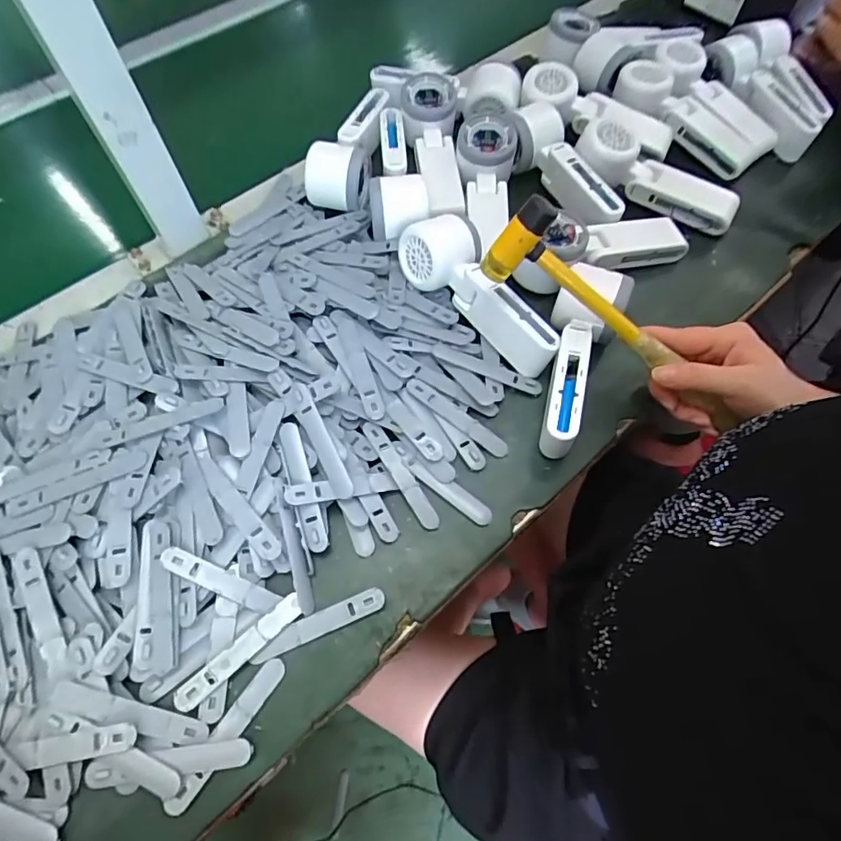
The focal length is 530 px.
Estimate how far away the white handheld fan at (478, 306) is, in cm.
44.5
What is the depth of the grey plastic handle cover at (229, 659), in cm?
34.4
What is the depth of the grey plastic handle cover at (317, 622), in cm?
35.4
